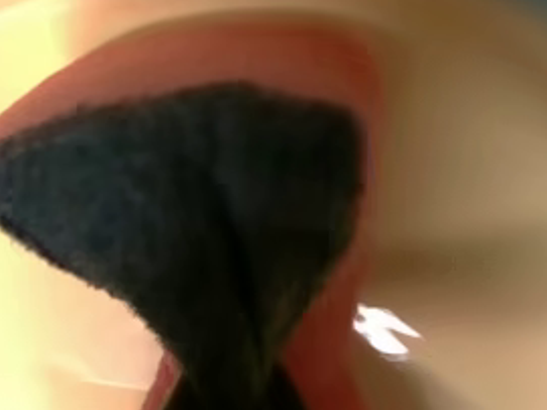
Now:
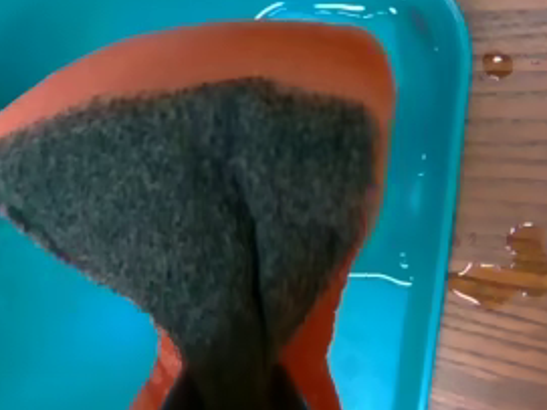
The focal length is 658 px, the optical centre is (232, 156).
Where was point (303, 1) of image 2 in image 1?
out of view
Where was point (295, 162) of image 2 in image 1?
moved
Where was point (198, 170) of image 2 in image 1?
moved
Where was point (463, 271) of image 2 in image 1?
out of view
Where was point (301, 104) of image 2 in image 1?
moved
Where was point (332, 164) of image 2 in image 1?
moved
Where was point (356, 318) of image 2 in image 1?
out of view
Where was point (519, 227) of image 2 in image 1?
out of view
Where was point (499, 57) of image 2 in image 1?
out of view
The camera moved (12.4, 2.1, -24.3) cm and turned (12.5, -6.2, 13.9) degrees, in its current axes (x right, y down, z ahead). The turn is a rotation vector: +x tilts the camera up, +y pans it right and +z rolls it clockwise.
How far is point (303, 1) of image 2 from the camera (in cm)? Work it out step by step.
Match in image 1: out of view, so can't triangulate
Depth by eye ≈ 29.1 cm
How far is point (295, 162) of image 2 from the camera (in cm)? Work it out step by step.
Match in image 1: it moved, so can't triangulate
Depth by eye ≈ 7.8 cm
